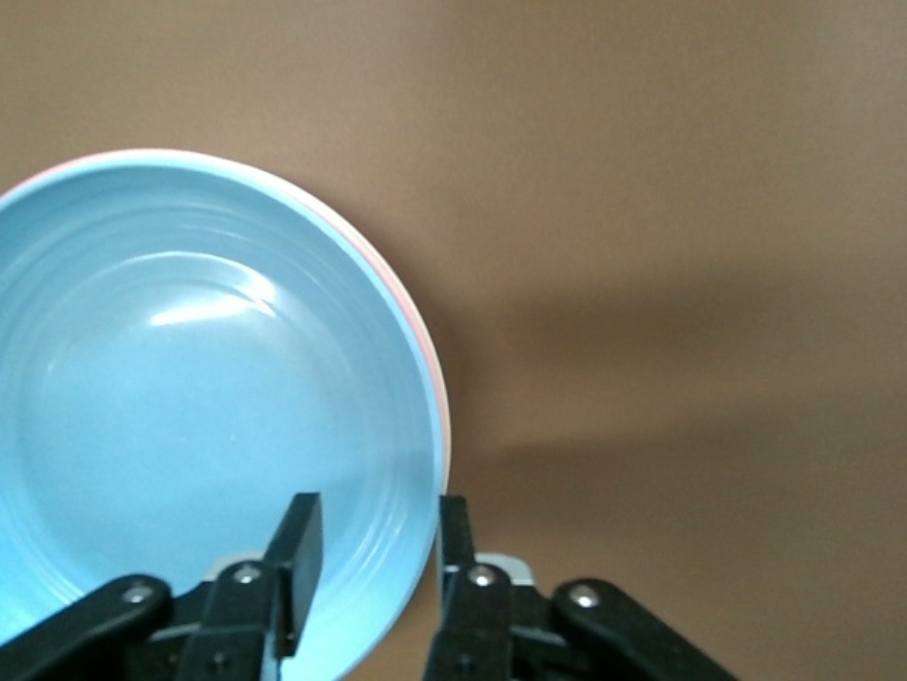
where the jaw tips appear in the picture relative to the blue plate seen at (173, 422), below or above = below
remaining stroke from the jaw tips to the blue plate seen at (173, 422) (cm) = 7.2
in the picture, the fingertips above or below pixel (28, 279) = below
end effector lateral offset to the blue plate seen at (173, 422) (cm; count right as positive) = -8.6
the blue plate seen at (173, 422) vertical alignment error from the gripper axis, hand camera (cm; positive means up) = +0.9
